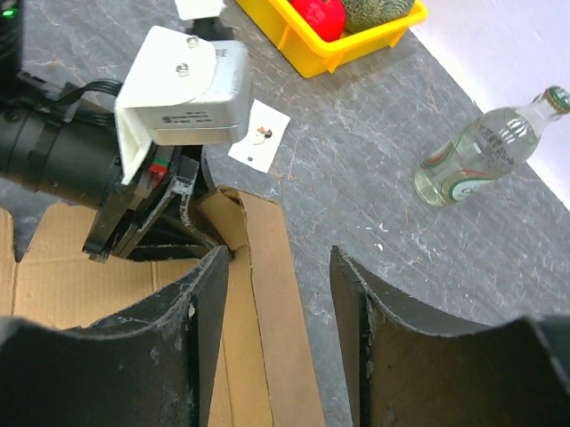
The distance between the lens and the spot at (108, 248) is 21.4 centimeters.
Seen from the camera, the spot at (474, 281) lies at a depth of 40.2 centimeters.
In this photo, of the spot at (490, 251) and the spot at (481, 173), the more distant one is the spot at (490, 251).
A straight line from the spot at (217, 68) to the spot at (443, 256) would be 35.6 centimeters long.
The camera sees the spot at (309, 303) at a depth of 31.9 centimeters.
